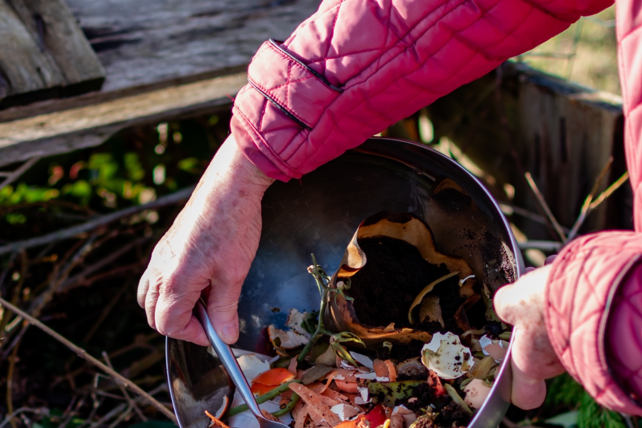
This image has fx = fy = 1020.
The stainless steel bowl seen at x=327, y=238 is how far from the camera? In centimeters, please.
about 82.1 centimeters

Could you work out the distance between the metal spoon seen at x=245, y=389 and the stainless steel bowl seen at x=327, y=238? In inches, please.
about 6.3 inches

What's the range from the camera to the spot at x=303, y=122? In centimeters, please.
about 69.8 centimeters

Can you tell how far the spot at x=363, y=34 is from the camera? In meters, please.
about 0.682 meters

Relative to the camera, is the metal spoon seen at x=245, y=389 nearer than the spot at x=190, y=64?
yes

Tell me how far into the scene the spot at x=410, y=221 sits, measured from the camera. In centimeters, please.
about 77.4 centimeters

